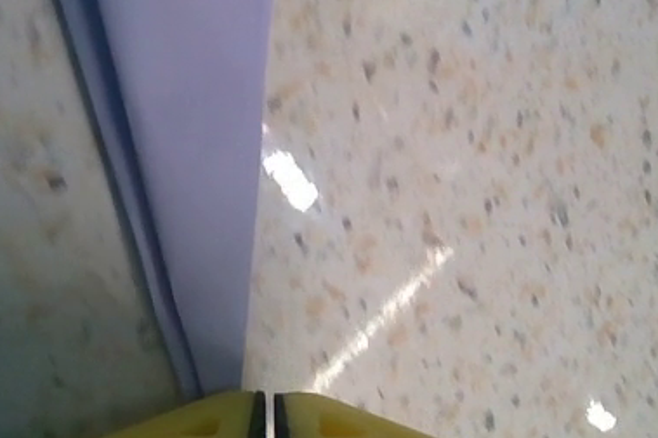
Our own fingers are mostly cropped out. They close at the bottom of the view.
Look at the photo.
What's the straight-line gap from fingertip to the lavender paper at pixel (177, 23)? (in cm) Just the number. 5.5
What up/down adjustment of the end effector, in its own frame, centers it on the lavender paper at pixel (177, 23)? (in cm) 5.3 up
